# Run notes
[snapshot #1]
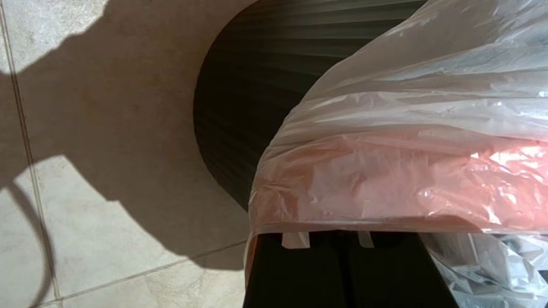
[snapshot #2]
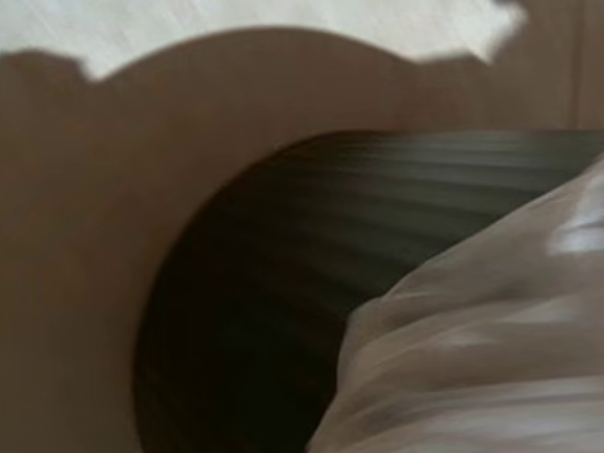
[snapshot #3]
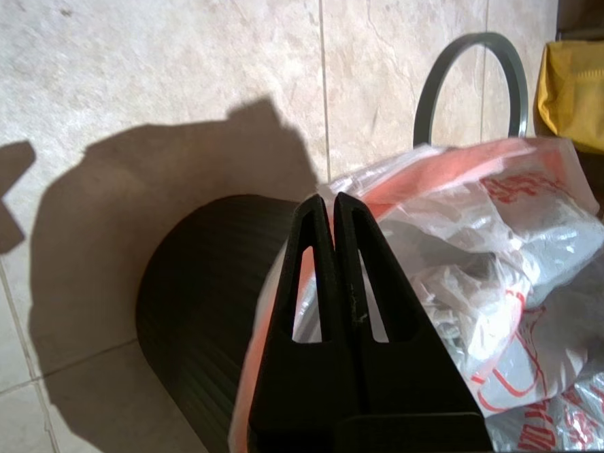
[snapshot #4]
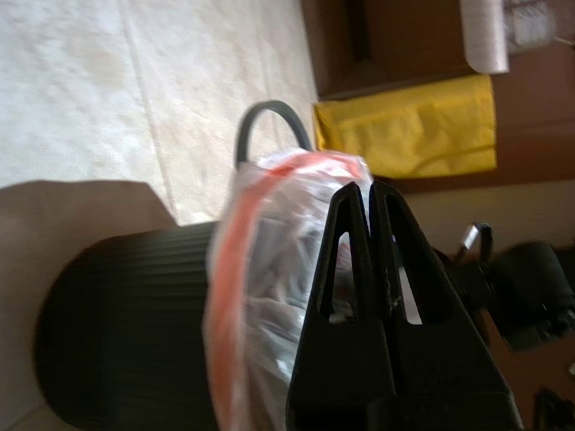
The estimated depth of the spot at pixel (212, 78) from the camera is 601 millimetres.
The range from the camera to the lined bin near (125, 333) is 339 millimetres.
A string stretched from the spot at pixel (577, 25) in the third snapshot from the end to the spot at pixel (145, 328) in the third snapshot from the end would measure 234 millimetres.
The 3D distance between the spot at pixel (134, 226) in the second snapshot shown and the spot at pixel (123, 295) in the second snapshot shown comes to 26 millimetres.
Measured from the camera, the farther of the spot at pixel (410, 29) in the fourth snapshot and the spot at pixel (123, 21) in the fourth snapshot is the spot at pixel (410, 29) in the fourth snapshot.
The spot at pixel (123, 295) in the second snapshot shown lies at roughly 333 millimetres from the camera.
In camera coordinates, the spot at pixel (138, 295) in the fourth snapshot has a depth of 341 millimetres.
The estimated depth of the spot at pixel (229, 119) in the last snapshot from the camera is 631 millimetres.
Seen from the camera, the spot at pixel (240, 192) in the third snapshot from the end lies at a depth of 329 millimetres.
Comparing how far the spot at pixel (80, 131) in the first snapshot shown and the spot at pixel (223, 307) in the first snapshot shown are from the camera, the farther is the spot at pixel (223, 307) in the first snapshot shown.
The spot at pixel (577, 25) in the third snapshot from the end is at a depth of 393 millimetres.
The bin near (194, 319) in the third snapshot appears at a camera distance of 282 millimetres.
